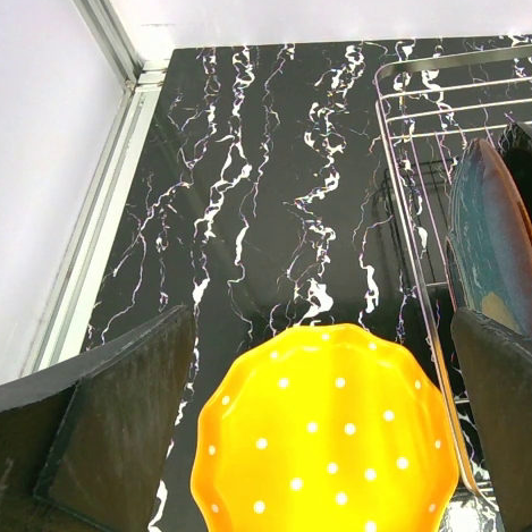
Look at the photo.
<question>When adding a border on one side to centre the black plate @ column 531, row 160, which side gets the border, right or left?</question>
<answer>right</answer>
<question>Is the black plate @ column 531, row 160's pixel x-coordinate greater than half the image width?</question>
<answer>yes</answer>
